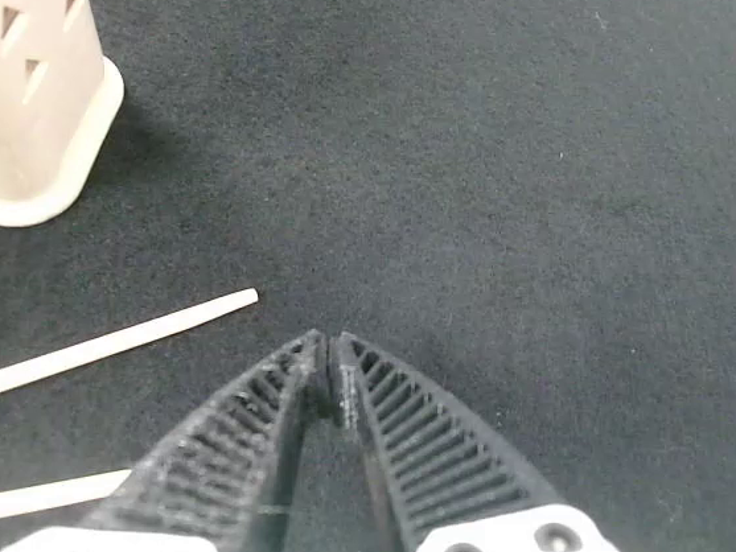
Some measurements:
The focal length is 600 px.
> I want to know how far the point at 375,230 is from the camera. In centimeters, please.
The point at 375,230 sits about 20.4 centimeters away.
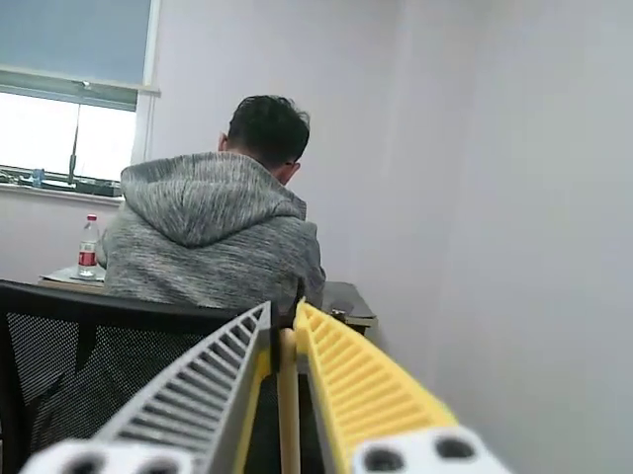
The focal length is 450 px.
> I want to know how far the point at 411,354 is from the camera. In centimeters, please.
The point at 411,354 sits about 181.2 centimeters away.
